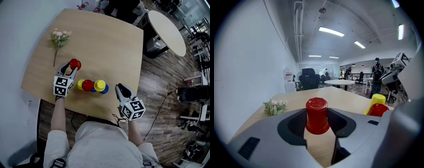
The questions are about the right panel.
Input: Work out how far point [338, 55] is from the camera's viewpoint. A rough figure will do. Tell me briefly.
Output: The picture puts point [338, 55] at a depth of 5.2 m.
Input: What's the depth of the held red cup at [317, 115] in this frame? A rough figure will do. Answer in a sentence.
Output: The camera depth at the held red cup at [317, 115] is 0.1 m.
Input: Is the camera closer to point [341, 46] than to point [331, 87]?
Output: no
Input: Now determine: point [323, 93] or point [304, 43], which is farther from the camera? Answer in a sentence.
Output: Looking at point [323, 93] and point [304, 43], the one further back is point [304, 43].
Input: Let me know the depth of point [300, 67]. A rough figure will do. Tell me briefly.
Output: Point [300, 67] is at a depth of 5.0 m.
